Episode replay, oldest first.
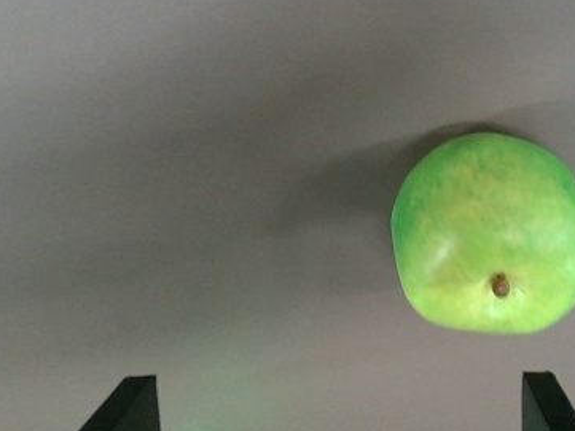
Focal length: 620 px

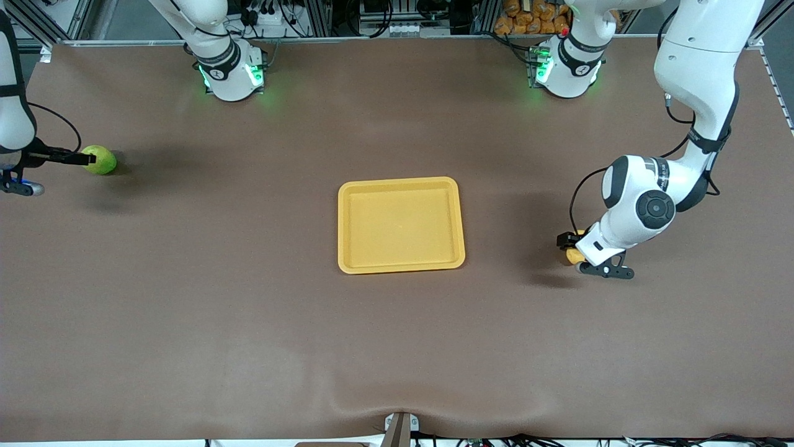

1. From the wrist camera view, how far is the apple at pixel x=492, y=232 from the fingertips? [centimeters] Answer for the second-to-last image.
8.1 cm
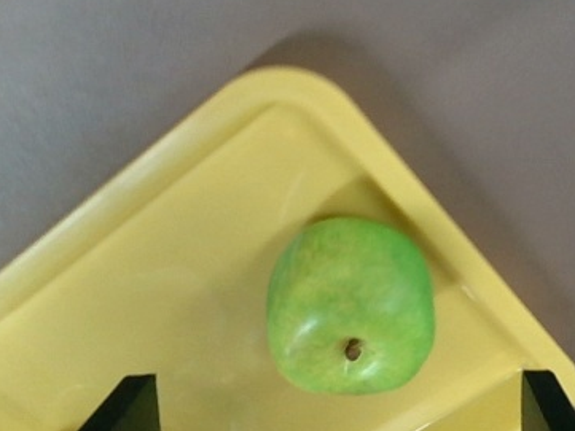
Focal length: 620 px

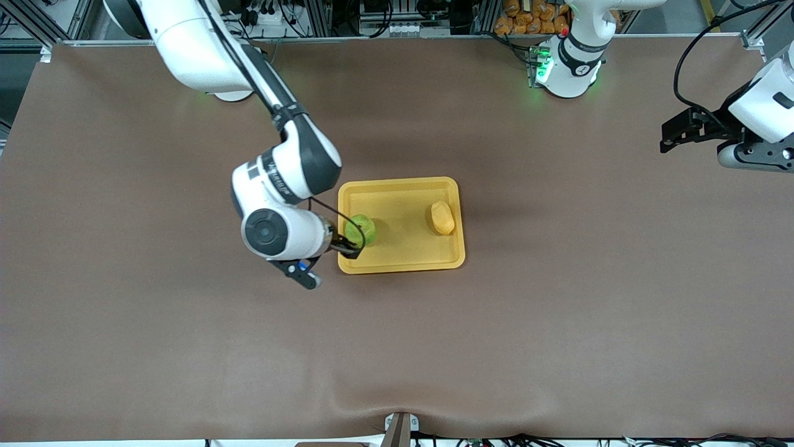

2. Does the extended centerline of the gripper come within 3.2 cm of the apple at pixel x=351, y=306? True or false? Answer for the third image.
true
